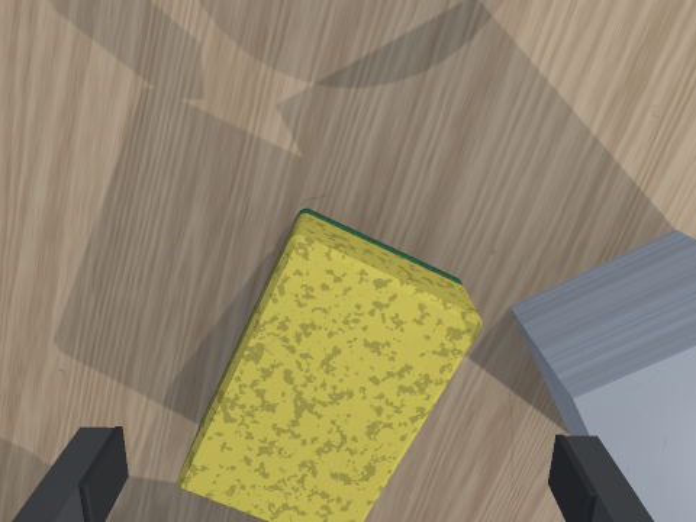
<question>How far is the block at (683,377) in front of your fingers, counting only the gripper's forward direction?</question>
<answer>14 mm.</answer>
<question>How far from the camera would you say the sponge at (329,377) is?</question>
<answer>Looks like 172 mm.</answer>
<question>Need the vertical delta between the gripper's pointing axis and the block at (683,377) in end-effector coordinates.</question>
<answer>Shift 12 mm up to line up.</answer>
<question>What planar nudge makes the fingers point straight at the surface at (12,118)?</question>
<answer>I'd say 103 mm left and 69 mm up.</answer>
